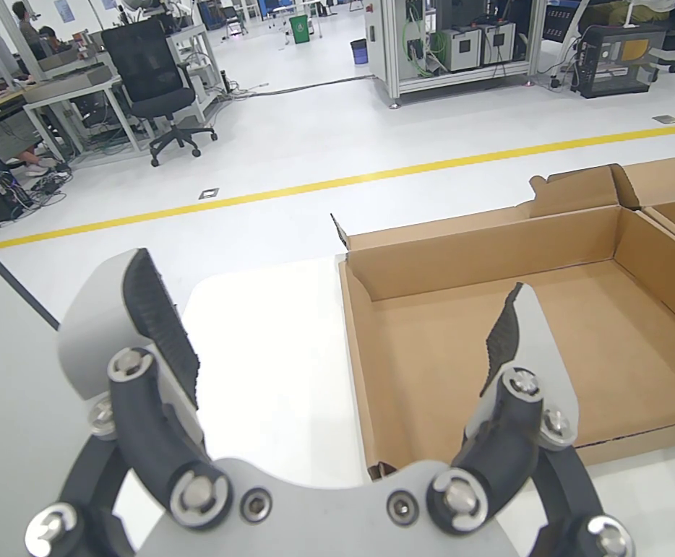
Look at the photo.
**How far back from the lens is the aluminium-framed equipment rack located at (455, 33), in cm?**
Close to 255.6 cm.

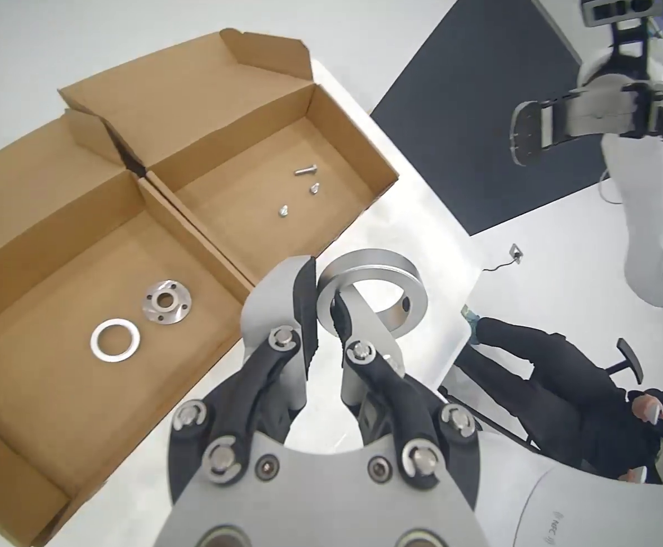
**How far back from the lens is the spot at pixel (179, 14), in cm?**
Close to 122.8 cm.

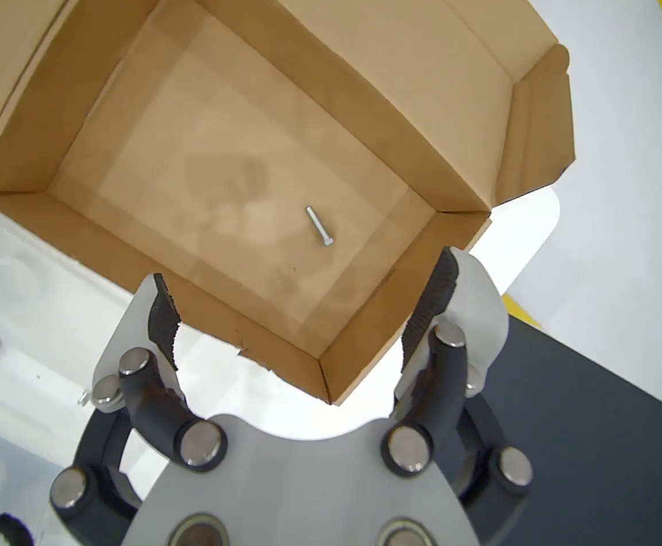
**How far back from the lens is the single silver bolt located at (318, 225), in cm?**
Close to 25.5 cm.

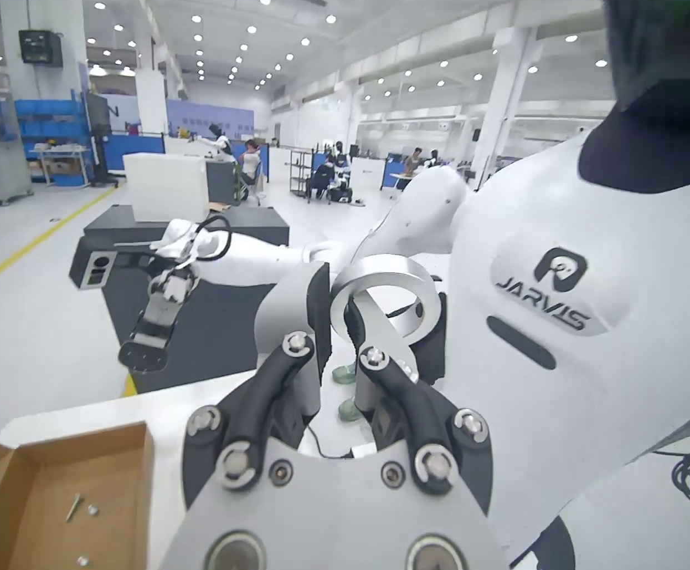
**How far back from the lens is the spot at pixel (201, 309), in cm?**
Close to 117.6 cm.

